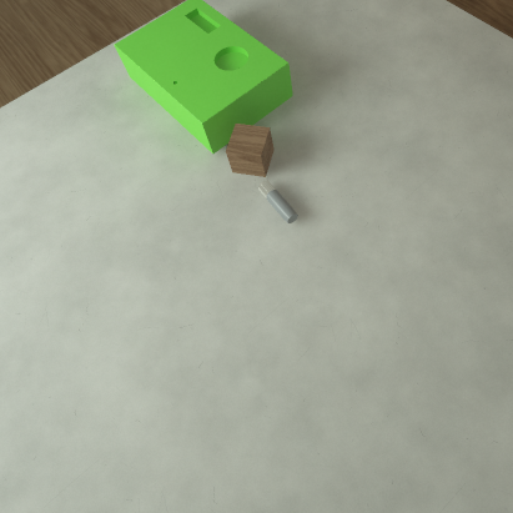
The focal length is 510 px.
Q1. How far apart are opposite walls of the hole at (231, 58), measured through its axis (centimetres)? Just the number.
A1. 3.6

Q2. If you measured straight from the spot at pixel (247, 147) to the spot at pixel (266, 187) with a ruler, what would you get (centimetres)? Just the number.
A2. 4.2

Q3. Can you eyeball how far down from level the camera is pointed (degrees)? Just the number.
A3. 63

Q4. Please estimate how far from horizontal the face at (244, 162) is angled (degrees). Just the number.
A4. 90

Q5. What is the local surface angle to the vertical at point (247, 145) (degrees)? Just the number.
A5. 90

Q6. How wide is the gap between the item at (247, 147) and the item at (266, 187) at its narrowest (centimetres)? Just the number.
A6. 1.1

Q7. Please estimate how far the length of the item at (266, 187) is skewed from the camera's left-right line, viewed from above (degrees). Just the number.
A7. 56

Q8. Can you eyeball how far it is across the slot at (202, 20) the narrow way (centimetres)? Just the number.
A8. 1.8

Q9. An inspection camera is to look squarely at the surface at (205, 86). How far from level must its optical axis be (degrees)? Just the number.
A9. 90

